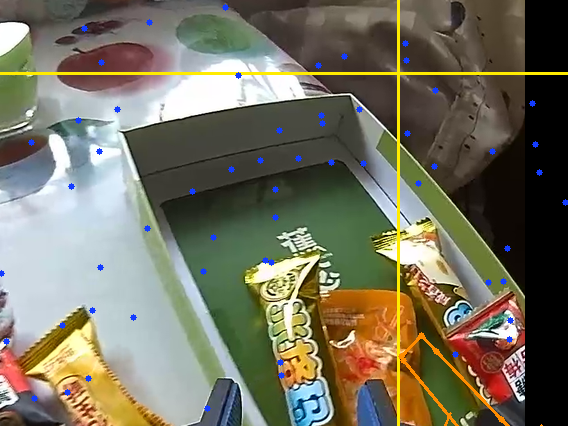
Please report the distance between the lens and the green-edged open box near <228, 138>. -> about 247 millimetres
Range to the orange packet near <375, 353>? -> about 178 millimetres
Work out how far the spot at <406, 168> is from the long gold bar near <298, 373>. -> about 141 millimetres
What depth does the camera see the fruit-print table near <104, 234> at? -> about 211 millimetres
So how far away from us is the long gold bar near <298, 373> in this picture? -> about 152 millimetres
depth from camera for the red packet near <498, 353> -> about 155 millimetres
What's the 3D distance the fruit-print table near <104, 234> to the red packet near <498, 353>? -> about 197 millimetres
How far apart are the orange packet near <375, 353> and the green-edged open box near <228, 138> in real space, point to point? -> about 144 millimetres
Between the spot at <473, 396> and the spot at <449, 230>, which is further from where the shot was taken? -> the spot at <449, 230>
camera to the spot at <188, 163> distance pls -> about 244 millimetres
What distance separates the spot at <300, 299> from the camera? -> about 173 millimetres
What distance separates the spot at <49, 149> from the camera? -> about 249 millimetres
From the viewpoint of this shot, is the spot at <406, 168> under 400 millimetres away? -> yes
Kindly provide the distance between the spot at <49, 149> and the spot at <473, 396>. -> about 277 millimetres
